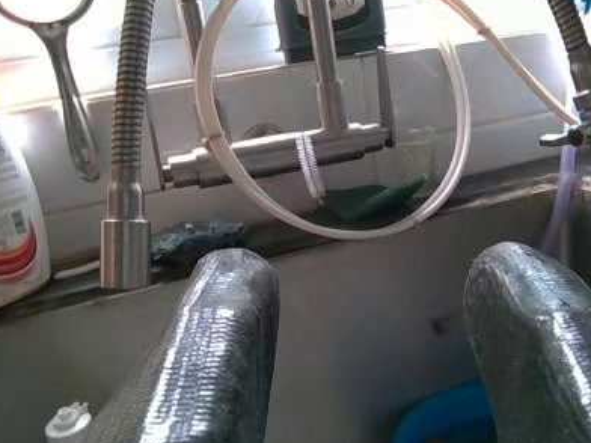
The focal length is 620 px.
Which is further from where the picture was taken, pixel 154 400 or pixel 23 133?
pixel 23 133

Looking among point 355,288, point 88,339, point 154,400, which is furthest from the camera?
point 355,288

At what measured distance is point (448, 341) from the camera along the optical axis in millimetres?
519

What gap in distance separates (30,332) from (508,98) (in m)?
0.45

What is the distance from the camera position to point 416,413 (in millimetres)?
503

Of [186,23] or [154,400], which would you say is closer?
[154,400]

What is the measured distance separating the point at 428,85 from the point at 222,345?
1.619 ft

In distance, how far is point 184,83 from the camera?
46.5 centimetres

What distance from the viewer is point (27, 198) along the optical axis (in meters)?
0.44

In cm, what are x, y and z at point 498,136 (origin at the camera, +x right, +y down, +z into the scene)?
(19.0, -8.0, 55.2)

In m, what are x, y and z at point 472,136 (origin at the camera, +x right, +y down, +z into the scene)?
(0.162, -0.078, 0.541)

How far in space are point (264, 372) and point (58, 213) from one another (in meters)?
0.44

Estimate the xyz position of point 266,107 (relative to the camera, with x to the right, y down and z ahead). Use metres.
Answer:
(-0.024, -0.095, 0.506)

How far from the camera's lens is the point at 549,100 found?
485 millimetres

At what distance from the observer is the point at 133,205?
29.2 centimetres

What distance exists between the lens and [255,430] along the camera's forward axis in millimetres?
72

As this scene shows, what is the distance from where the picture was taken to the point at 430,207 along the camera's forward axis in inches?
18.76

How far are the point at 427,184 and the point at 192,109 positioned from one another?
20.4cm

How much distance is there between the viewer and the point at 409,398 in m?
0.52

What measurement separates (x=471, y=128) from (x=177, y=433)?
20.57 inches

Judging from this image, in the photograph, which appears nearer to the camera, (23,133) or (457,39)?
(23,133)

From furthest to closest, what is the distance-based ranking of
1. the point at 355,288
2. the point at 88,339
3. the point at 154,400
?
the point at 355,288 > the point at 88,339 > the point at 154,400

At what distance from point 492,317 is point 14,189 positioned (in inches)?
16.19
